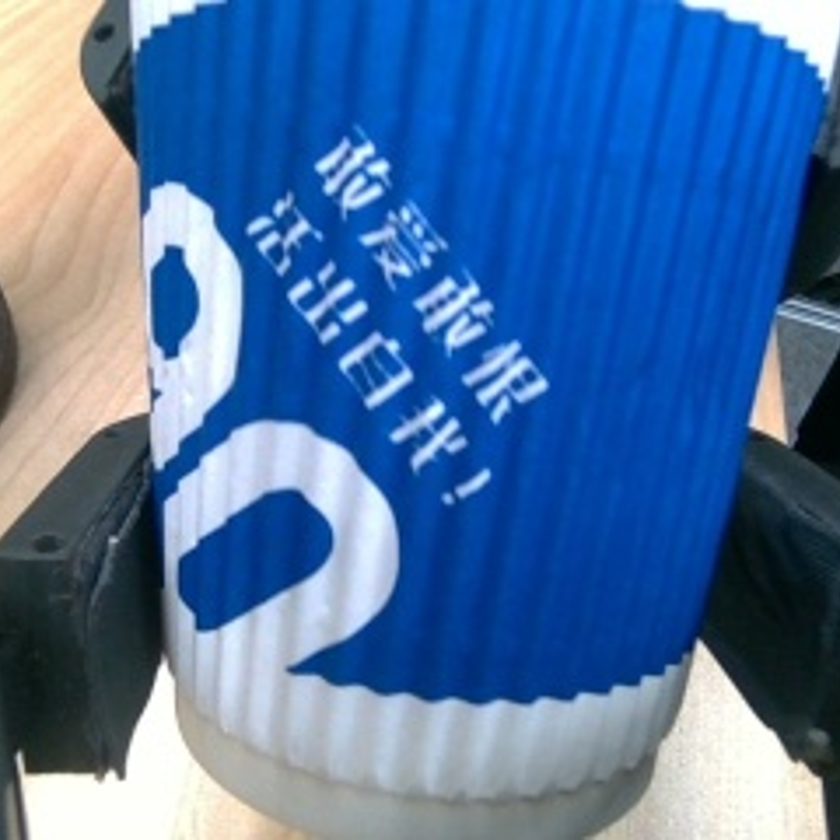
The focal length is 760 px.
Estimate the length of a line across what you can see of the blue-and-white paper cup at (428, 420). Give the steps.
Real size ≈ 4.9 cm
Opposite edges: (155, 420), (743, 420)
Size in the image = 743 − 155 = 588 px
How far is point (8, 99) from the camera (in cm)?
30.5
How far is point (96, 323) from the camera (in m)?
0.24
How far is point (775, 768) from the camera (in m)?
0.18
